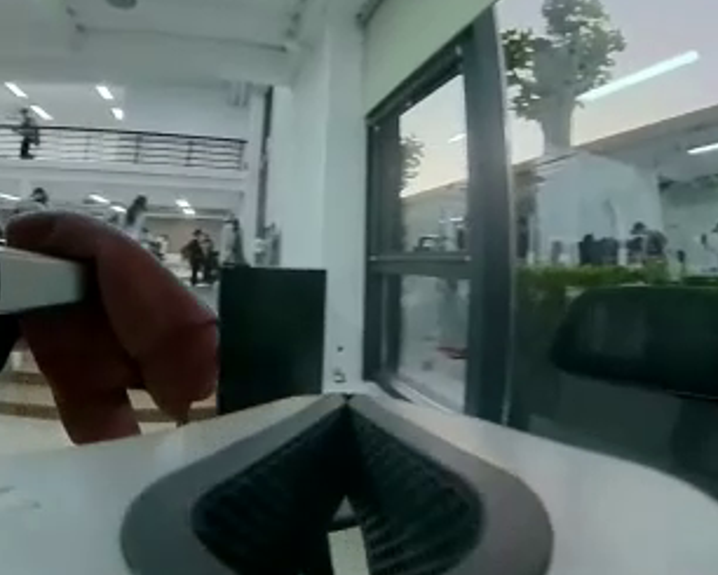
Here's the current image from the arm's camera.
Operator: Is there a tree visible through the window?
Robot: Yes, there is.
Operator: Given the spot at pixel 102,48 and the spot located at 113,318, return the one farther from the camera. Tell me briefly.
Robot: The farther one is the spot at pixel 102,48.
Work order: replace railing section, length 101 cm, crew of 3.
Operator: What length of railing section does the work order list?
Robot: The work order lists a railing section length of 101 cm.
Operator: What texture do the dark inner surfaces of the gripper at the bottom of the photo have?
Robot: Ridged, with fine grooves
Operator: Of the spot at pixel 618,200 and the spot at pixel 475,386, which one is farther from the camera? Tell me briefly.
Robot: I think the spot at pixel 475,386.
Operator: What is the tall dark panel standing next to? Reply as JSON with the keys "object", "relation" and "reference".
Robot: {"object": "tall dark panel", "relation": "next to", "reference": "white pillar"}
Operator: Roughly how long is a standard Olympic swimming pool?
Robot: 50 metres
Operator: Which is farther from the spot the photo was taken from, the spot at pixel 416,388 or the spot at pixel 87,38? Tell me briefly.
Robot: Probably the spot at pixel 87,38.
